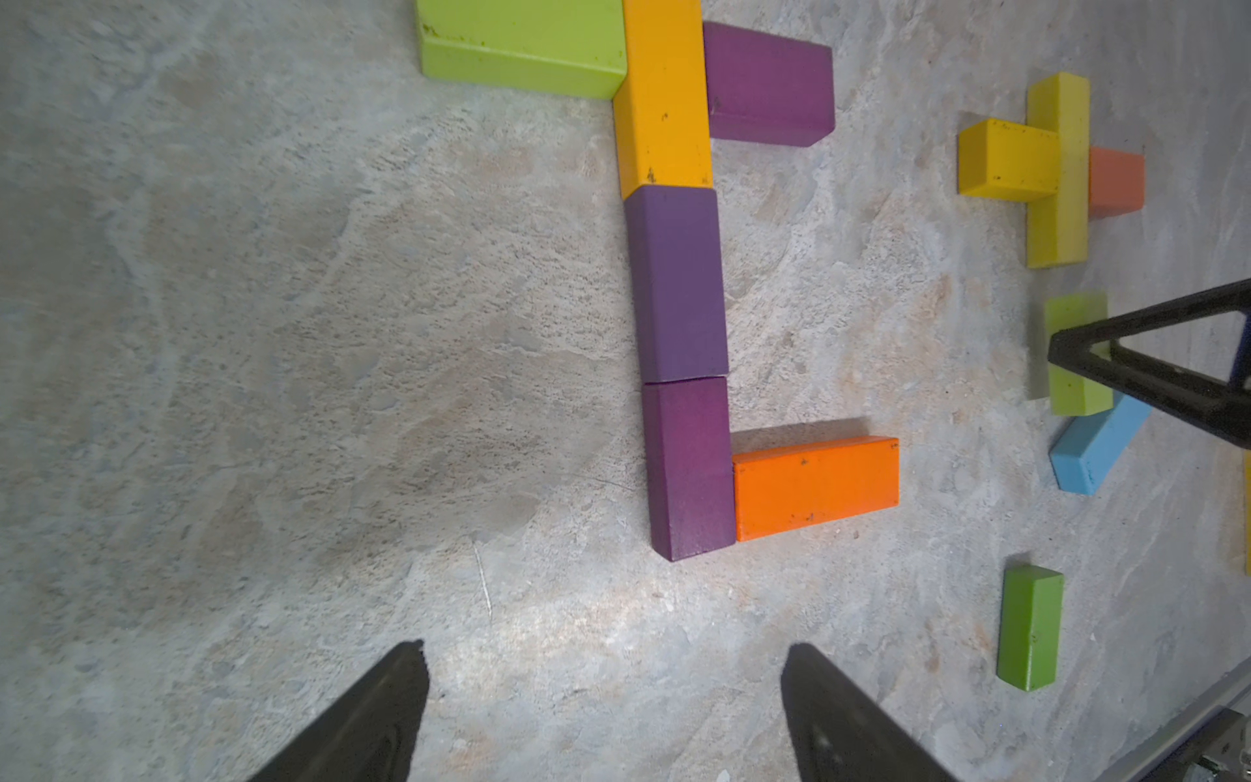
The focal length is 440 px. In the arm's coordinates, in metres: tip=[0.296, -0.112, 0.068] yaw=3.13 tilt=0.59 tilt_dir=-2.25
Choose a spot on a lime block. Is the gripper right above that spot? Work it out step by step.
Lime block: pixel (521, 48)
Spot straight below the gripper: (545, 569)
Gap right in the image: about -0.012 m
Gap up in the image: about 0.145 m
Image right, in the arm's axes = (cos(yaw), sin(yaw)) = (cos(3.13), sin(3.13)) = (-1.000, 0.012)
Image up, in the arm's axes = (-sin(yaw), cos(yaw)) = (-0.012, -1.000)
Move = gap right * image right + gap up * image up = -0.012 * (-1.000, 0.012) + 0.145 * (-0.012, -1.000) = (0.010, -0.145) m
Target = tip + move = (0.296, -0.112) + (0.010, -0.145) = (0.306, -0.257) m
Length of the move = sqrt(0.010^2 + (-0.145)^2) = 0.145 m
Lined up (within 0.02 m)? 0.145 >= 0.02, so no
